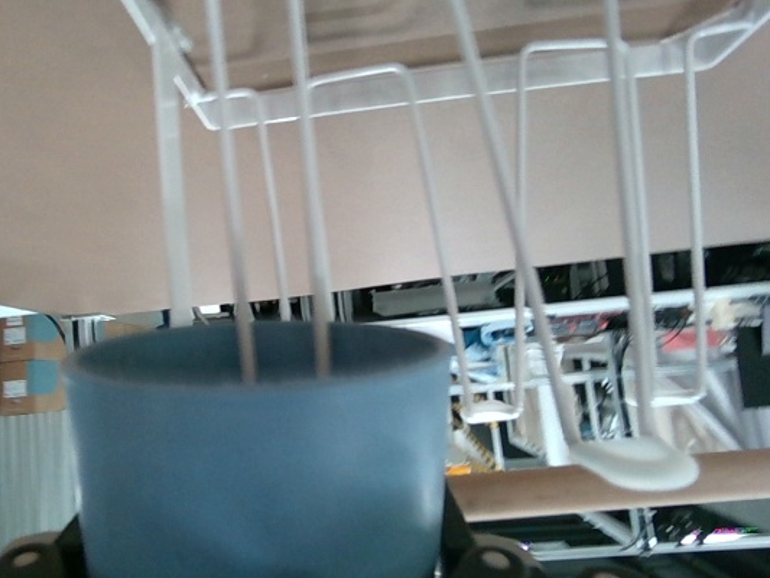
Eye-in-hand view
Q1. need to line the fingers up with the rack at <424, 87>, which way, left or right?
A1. Right.

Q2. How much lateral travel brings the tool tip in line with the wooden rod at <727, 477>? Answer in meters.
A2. Right 0.127 meters.

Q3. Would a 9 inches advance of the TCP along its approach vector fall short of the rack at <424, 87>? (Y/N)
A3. N.

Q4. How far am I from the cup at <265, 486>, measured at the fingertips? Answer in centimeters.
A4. About 8.5 centimeters.

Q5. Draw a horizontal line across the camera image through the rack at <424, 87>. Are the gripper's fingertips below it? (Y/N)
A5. Y.

